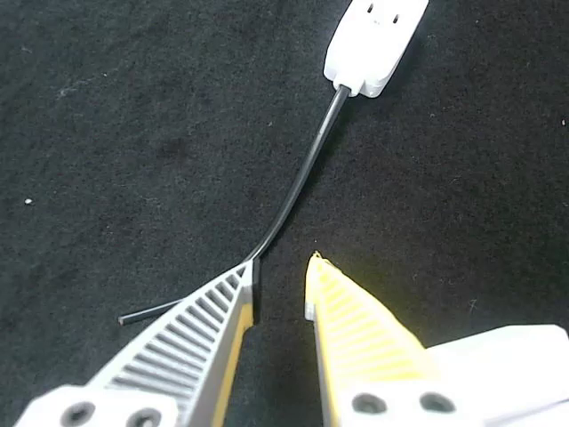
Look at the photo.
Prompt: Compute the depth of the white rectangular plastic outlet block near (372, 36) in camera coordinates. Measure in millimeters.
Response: 171mm

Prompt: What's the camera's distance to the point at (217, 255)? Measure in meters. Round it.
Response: 0.16m

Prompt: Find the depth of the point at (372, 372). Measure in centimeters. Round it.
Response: 8cm

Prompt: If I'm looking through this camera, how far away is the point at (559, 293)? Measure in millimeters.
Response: 159mm

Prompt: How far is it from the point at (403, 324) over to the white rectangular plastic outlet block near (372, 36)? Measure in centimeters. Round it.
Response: 12cm

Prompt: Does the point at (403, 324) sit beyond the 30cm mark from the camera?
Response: No

